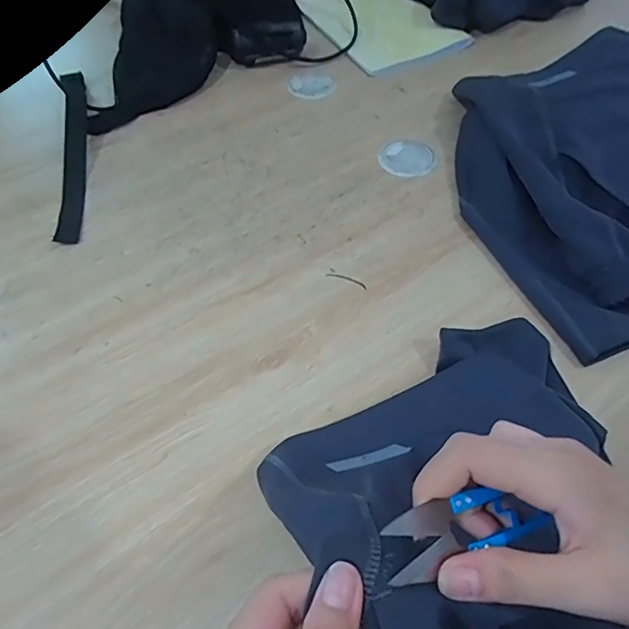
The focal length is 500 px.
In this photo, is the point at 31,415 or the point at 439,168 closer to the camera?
the point at 31,415

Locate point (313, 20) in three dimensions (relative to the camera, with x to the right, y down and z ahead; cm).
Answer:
(-0.2, -45.5, 78.0)

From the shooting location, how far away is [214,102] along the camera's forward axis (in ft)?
2.177

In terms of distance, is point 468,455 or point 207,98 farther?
point 207,98

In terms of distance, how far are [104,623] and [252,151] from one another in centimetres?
48.4

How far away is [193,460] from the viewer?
0.383 m

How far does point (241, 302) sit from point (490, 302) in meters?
0.230

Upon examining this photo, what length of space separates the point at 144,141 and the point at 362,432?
0.463 m

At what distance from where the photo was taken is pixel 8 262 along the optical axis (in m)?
0.505

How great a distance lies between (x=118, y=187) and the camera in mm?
570

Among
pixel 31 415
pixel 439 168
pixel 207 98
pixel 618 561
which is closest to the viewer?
pixel 618 561

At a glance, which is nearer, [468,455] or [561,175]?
[468,455]

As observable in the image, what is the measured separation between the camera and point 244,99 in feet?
2.185

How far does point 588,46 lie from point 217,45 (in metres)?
0.484

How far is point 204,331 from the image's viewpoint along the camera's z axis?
455 millimetres

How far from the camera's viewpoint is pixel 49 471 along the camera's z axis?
38.1 centimetres

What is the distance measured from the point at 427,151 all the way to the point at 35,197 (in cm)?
45.0

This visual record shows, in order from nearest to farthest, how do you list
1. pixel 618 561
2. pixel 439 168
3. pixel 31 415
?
pixel 618 561, pixel 31 415, pixel 439 168

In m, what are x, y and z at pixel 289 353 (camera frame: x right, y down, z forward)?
(-0.022, 0.034, 0.438)

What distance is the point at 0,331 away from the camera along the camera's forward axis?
460mm

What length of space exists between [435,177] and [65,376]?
1.414 ft

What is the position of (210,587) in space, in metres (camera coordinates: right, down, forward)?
(-0.069, 0.180, 0.333)

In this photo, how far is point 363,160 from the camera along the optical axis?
0.592 m
